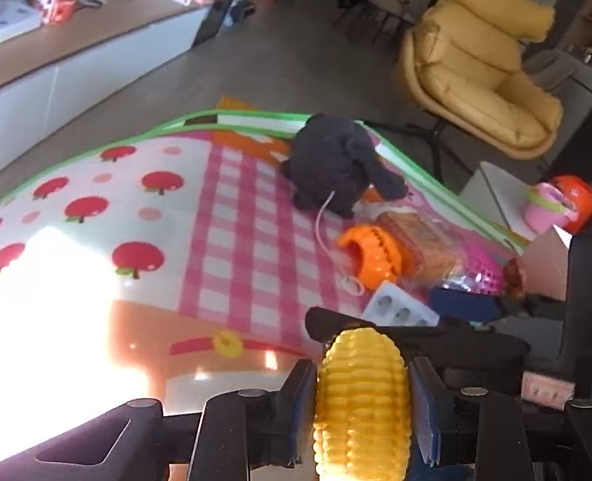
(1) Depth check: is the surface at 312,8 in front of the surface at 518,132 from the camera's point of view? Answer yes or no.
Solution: No.
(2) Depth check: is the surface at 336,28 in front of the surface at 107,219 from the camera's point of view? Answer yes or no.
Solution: No.
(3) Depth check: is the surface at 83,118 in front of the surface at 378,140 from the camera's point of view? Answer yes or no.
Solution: No.
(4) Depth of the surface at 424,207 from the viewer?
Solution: ~0.51 meters.
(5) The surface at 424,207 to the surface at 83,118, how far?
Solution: ~1.16 meters.
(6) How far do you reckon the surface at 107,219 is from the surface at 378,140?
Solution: ~0.38 meters.
